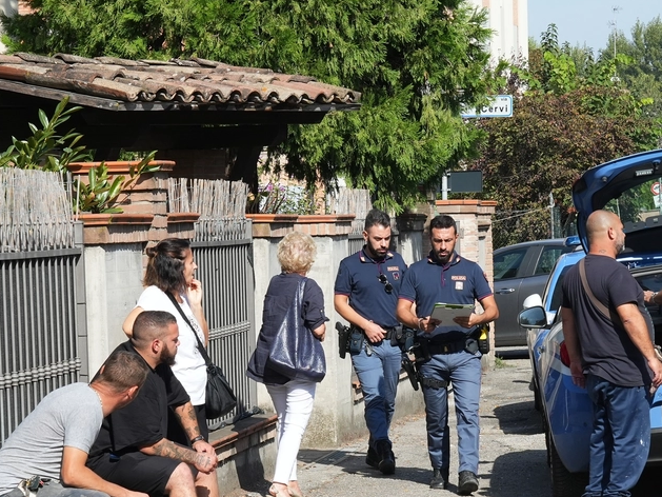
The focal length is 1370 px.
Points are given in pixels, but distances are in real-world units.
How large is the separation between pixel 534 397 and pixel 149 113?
6.31m

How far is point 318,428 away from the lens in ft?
39.1

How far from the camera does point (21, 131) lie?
1135cm

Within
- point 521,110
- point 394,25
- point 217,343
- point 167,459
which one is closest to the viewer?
point 167,459

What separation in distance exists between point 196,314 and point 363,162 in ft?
24.3

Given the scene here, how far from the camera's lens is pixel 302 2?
14.8m

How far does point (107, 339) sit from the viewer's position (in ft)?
25.5

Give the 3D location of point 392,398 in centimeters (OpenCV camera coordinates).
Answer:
(46, 114, 1035)

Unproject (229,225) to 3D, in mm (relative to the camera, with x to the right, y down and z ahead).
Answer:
(-760, -170, 10274)

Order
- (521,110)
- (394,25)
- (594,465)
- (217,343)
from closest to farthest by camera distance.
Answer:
(594,465) < (217,343) < (394,25) < (521,110)

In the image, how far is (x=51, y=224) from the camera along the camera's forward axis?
7.22 meters

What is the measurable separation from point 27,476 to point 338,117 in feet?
30.3

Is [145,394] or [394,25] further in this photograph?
[394,25]

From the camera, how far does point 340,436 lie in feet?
39.6

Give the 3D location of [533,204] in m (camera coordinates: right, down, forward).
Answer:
(4.43, -0.96, 29.94)

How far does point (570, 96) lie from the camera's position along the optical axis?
30.2 metres

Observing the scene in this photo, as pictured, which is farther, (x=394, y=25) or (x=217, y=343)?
(x=394, y=25)

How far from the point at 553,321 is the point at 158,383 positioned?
4.17m

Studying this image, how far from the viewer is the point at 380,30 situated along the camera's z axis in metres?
14.9

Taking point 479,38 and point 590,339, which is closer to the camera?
point 590,339

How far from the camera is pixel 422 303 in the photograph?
9.45m

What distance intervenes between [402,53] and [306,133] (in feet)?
5.02

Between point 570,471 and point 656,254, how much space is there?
2666mm
